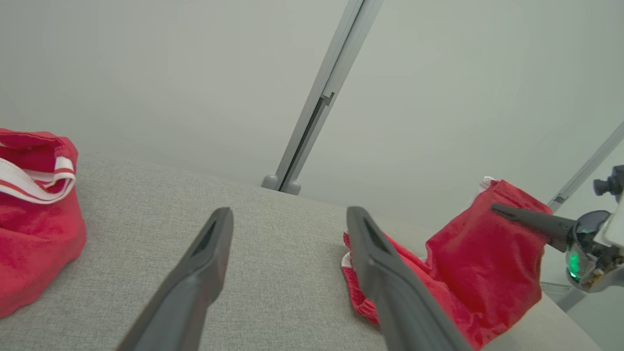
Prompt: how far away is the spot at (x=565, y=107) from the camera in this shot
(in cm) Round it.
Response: 90 centimeters

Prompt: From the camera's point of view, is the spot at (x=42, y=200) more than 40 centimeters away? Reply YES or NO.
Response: NO

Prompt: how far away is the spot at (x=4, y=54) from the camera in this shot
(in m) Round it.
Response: 0.51 meters

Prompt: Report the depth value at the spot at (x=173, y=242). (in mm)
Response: 270 millimeters

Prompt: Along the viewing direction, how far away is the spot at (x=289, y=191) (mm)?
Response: 834 millimeters

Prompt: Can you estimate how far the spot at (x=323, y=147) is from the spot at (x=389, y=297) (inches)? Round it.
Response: 29 inches

